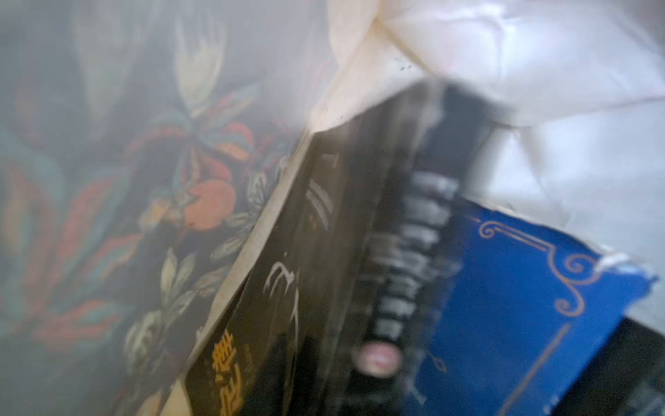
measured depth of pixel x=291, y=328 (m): 0.078
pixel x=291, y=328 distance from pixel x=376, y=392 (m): 0.032
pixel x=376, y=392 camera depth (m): 0.057
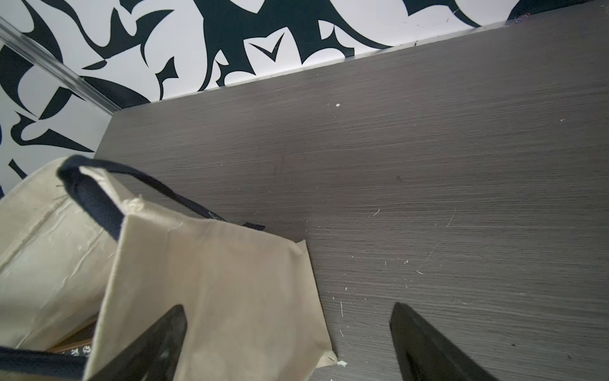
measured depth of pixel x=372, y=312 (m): 0.275
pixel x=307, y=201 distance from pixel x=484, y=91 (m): 0.319
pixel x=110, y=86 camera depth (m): 0.654
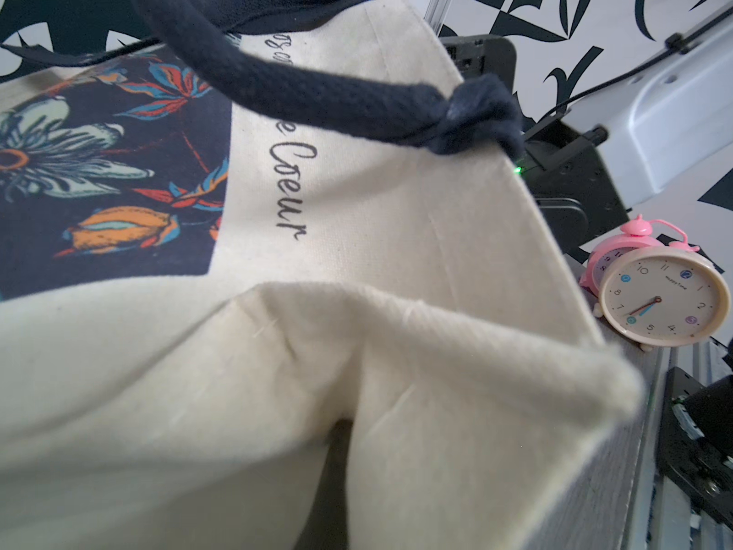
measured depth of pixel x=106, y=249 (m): 0.077
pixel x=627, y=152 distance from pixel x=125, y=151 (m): 0.236
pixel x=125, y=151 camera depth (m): 0.102
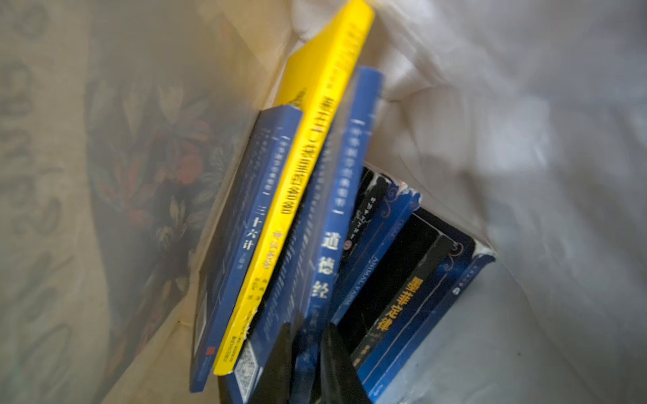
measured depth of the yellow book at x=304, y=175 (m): 0.113
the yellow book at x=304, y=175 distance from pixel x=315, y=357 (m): 0.072
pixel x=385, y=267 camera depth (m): 0.135
